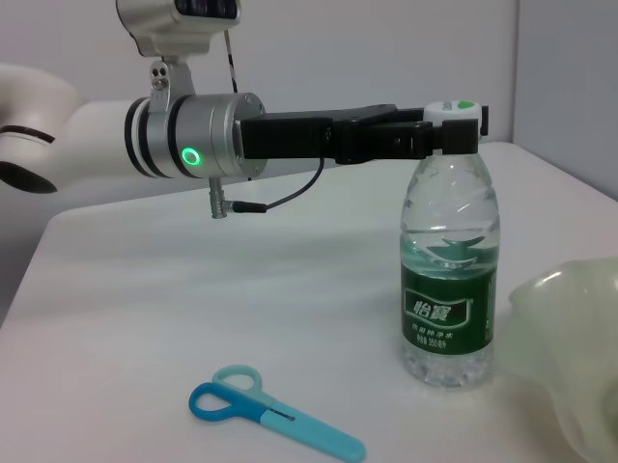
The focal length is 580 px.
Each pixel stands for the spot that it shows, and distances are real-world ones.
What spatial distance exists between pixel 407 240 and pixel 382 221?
0.266 metres

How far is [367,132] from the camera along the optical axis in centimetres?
33.8

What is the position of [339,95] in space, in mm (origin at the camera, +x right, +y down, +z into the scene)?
(30, -176, 743)

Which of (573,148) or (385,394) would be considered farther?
(573,148)

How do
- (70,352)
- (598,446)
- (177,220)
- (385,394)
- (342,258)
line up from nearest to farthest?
(598,446)
(385,394)
(70,352)
(342,258)
(177,220)

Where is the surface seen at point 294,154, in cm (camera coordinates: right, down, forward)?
(-1.3, -4.9, 36.1)

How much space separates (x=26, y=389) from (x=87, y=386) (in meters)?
0.044

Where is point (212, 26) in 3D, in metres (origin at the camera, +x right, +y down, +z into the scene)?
(-0.064, -0.128, 0.365)

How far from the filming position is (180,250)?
585 millimetres

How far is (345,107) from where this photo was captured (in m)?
0.751

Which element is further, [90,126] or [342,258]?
[342,258]

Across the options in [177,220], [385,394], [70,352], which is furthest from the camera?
[177,220]

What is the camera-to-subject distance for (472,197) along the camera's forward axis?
1.087 feet

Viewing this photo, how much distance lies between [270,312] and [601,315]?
0.789 feet

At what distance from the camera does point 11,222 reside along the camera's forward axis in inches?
28.30

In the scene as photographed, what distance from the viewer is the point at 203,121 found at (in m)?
0.377

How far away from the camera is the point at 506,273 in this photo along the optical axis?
1.634 ft

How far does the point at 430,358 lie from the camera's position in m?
0.368

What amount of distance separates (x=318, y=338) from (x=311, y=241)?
15.8 centimetres

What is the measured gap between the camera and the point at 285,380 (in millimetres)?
399

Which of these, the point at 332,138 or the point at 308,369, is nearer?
the point at 332,138

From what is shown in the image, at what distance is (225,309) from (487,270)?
0.745 feet

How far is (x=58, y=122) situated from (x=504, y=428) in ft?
1.158
